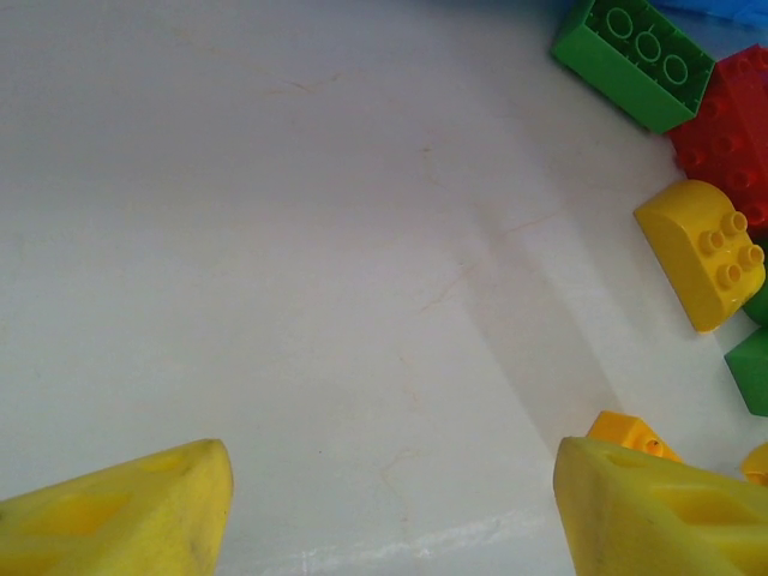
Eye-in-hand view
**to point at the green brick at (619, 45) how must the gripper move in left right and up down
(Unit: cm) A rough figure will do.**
Right 9 cm, up 8 cm

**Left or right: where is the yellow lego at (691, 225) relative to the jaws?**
Right

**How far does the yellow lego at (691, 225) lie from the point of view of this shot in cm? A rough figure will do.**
About 19 cm

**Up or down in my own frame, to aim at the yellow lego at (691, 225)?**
Up

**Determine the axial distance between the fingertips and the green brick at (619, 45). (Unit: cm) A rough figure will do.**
About 15 cm

